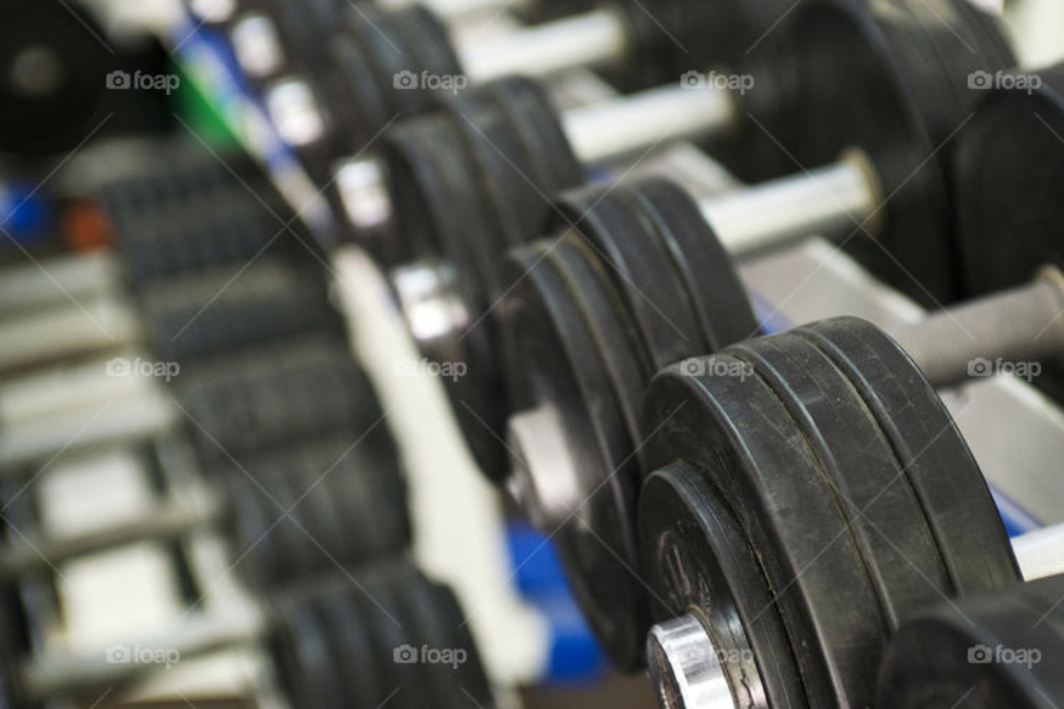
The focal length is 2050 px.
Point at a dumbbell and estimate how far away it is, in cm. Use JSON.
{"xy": [698, 293], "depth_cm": 74.8}
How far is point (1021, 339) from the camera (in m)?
0.791
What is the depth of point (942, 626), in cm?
56.5
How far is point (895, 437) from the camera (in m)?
0.627
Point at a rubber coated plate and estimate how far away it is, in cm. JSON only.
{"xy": [593, 422], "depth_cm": 74.5}
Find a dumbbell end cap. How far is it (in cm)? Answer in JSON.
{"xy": [694, 692], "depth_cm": 63.9}
